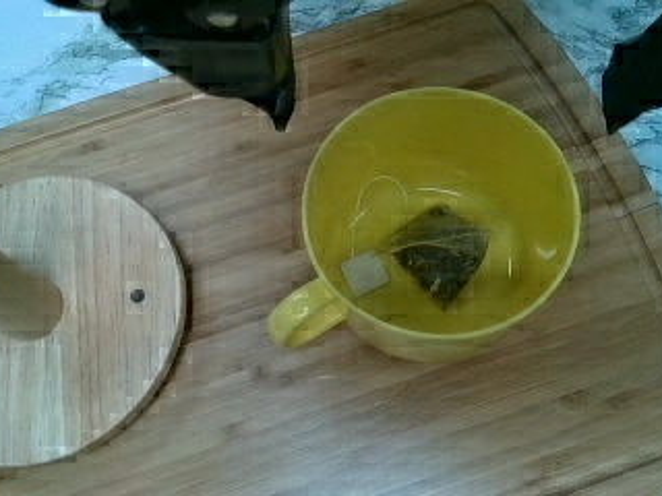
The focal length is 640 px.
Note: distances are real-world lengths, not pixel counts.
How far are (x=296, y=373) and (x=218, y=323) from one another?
4.7 centimetres

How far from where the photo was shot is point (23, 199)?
327 millimetres

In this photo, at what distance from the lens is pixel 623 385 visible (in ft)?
0.994

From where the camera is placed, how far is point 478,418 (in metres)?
0.301

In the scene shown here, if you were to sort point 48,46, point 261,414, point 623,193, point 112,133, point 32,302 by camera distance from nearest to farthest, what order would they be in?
point 32,302 → point 261,414 → point 623,193 → point 112,133 → point 48,46

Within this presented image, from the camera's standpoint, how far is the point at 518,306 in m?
0.282

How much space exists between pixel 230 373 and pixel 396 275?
0.310 ft

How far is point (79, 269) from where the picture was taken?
1.020ft

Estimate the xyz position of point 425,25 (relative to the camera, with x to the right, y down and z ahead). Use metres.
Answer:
(0.056, -0.133, 0.382)

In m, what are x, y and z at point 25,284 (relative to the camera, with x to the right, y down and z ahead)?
(-0.130, 0.015, 0.273)

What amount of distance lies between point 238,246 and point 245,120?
7.8 centimetres

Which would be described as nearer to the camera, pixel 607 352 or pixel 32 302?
pixel 32 302

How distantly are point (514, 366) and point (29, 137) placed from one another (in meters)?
0.296

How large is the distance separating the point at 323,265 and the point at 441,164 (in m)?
0.089

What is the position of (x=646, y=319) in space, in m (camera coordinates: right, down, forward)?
(0.153, 0.035, 0.312)

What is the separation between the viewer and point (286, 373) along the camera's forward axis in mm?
312

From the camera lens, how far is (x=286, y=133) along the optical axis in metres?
0.360

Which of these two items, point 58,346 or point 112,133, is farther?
point 112,133

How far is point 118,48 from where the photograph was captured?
414 mm

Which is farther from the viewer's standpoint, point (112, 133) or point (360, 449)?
point (112, 133)

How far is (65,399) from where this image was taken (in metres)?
0.290

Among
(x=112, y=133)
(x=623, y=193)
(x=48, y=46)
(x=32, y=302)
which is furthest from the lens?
(x=48, y=46)

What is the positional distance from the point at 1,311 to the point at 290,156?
16.4 centimetres
